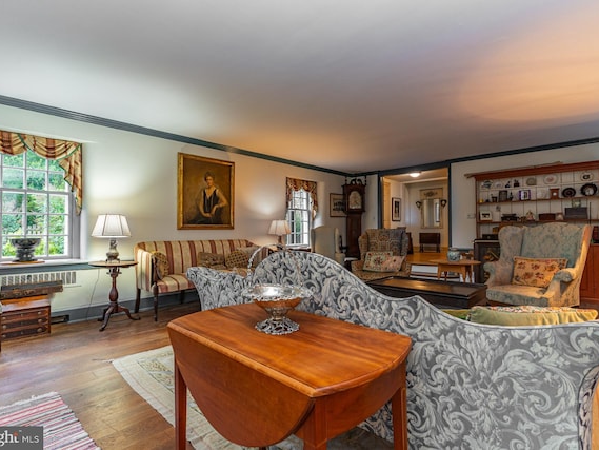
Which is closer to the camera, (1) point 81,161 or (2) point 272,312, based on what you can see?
(2) point 272,312

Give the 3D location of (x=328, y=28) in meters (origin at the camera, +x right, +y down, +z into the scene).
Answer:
(0.19, -1.26, 2.12)

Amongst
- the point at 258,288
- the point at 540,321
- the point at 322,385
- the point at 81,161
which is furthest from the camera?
the point at 81,161

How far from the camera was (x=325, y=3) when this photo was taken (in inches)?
74.0

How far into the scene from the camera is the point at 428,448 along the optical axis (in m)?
1.16

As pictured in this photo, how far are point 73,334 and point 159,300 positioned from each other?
111cm

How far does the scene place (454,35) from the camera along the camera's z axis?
85.8 inches

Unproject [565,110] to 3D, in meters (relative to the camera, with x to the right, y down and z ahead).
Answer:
(2.94, -1.27, 3.57)

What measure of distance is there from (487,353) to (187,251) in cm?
403

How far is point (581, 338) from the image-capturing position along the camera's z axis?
81 centimetres

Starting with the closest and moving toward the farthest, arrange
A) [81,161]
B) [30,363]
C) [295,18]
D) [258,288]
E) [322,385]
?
[322,385], [258,288], [295,18], [30,363], [81,161]

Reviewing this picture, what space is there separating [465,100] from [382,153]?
2.34 m

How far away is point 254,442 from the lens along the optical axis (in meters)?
1.00

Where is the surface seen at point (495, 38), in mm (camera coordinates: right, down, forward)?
(1328, -1262, 2200)

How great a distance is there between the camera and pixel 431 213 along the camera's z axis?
10.5 m

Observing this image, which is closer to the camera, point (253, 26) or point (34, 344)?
point (253, 26)

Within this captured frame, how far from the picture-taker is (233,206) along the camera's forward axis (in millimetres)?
5266

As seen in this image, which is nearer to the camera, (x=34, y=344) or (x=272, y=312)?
(x=272, y=312)

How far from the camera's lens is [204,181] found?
16.1 ft

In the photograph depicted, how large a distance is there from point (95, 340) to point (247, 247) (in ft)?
7.91

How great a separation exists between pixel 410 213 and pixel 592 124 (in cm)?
655

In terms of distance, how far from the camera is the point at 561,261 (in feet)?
10.9

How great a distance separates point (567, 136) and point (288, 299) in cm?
543
